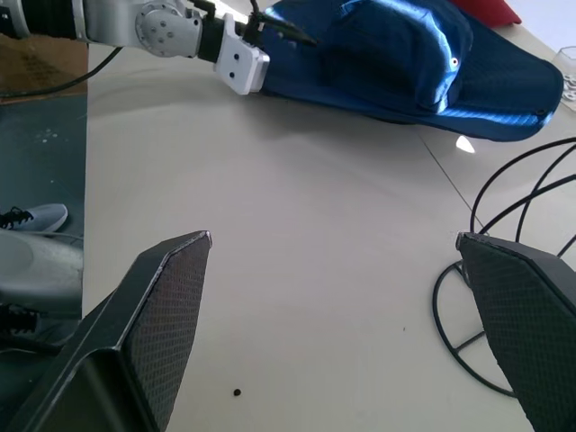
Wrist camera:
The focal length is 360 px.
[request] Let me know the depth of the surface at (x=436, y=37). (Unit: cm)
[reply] Maybe 35.6 centimeters.
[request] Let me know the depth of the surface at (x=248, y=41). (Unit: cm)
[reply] Maybe 36.4 centimeters.
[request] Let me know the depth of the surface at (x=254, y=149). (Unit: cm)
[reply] Maybe 39.9 centimeters.
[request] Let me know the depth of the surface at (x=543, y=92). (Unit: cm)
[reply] Maybe 39.5 centimeters.
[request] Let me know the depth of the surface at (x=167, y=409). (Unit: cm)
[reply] Maybe 7.0 centimeters.
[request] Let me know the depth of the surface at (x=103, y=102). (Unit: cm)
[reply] Maybe 40.8 centimeters.
